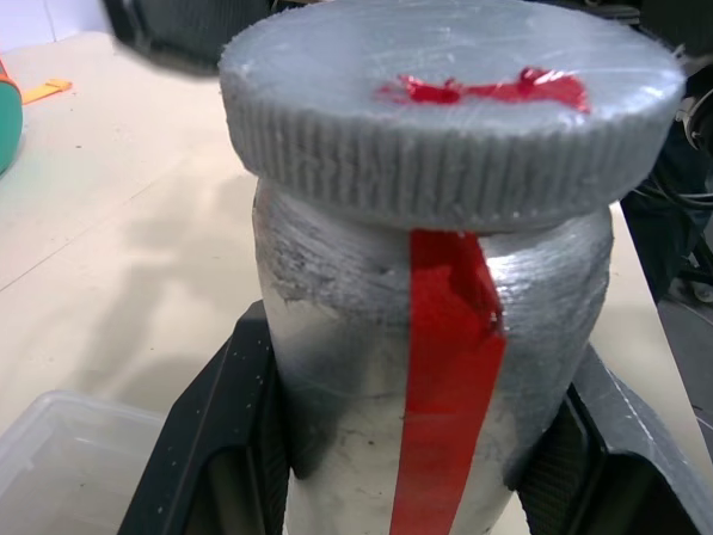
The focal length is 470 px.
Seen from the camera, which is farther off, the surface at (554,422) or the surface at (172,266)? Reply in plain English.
Between the surface at (554,422) and the surface at (172,266), the one lying at greater depth is the surface at (172,266).
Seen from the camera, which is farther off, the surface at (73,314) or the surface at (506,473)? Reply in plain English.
Between the surface at (73,314) and the surface at (506,473), the one lying at greater depth is the surface at (73,314).
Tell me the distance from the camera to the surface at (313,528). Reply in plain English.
The range from the camera to the surface at (313,528) is 7.9 centimetres.
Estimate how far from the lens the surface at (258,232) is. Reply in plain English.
In this image, the depth of the surface at (258,232) is roughly 6.1 centimetres.
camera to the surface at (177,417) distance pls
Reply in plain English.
The image puts the surface at (177,417) at a depth of 6.3 centimetres.
